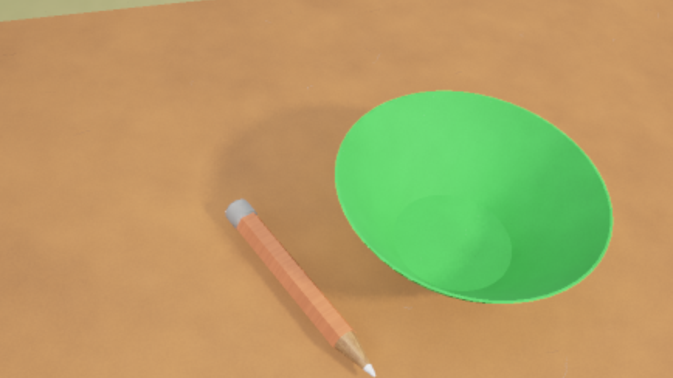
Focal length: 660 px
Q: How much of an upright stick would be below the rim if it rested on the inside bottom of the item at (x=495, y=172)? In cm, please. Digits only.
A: 4
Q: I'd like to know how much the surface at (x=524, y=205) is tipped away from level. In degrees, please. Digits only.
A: 51
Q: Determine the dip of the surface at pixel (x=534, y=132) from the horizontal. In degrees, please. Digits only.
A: 57
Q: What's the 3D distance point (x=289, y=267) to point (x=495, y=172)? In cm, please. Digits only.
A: 10
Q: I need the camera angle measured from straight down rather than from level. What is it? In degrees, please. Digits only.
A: 42
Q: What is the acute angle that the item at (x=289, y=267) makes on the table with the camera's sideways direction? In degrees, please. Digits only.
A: 53
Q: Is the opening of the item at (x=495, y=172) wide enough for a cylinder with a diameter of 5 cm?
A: yep
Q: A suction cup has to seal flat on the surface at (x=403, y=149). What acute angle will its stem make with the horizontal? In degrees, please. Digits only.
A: 38
